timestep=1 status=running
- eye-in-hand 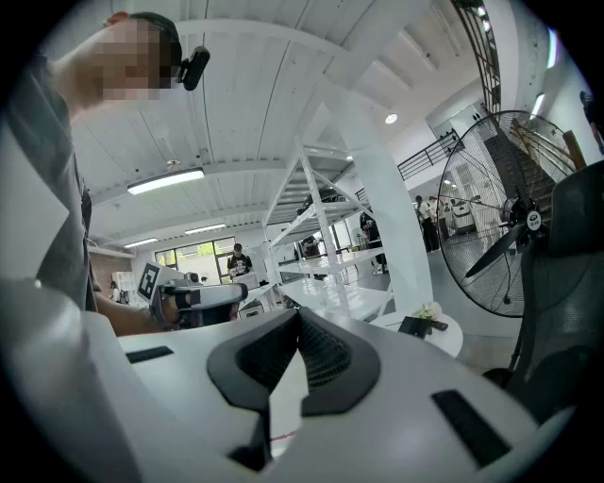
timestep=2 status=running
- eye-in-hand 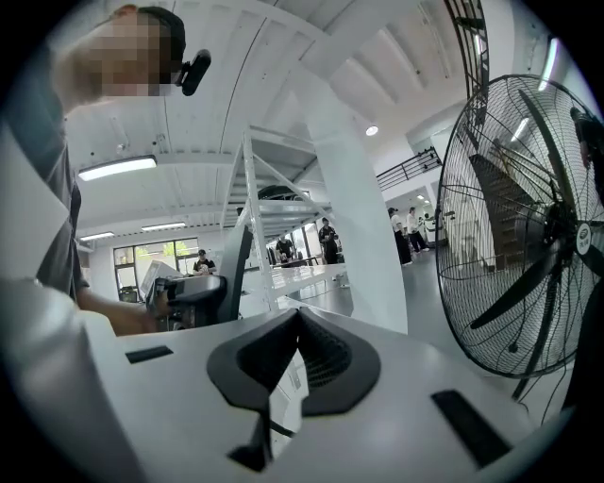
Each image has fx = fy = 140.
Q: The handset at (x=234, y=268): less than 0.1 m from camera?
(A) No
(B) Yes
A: A
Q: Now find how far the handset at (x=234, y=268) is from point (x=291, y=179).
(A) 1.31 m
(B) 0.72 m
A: A
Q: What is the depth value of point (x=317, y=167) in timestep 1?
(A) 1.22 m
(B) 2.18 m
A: A
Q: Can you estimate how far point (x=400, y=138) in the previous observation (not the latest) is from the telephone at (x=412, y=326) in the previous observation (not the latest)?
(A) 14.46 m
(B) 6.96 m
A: B
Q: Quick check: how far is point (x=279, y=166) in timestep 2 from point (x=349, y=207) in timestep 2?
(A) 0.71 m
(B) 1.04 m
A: A
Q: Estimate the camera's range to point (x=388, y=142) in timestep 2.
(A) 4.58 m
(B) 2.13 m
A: A
